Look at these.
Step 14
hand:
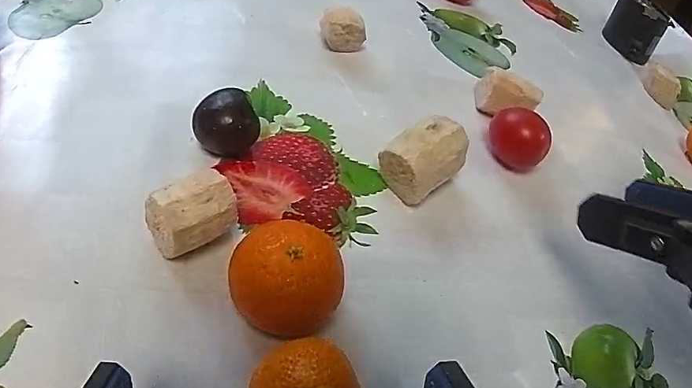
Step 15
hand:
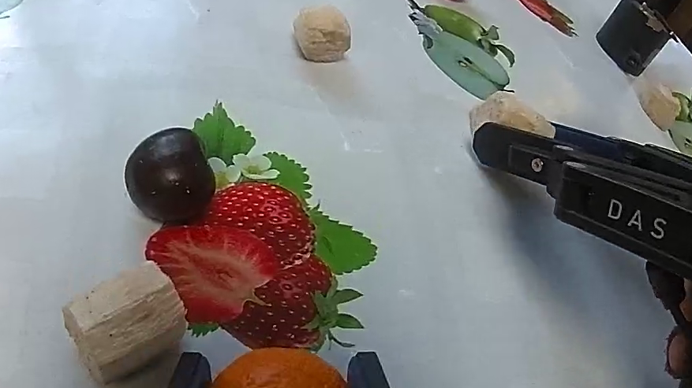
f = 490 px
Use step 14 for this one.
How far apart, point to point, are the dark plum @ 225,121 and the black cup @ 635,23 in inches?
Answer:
16.6
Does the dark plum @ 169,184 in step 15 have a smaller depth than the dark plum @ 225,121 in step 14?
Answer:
Yep
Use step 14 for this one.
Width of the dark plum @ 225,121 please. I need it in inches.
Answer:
1.0
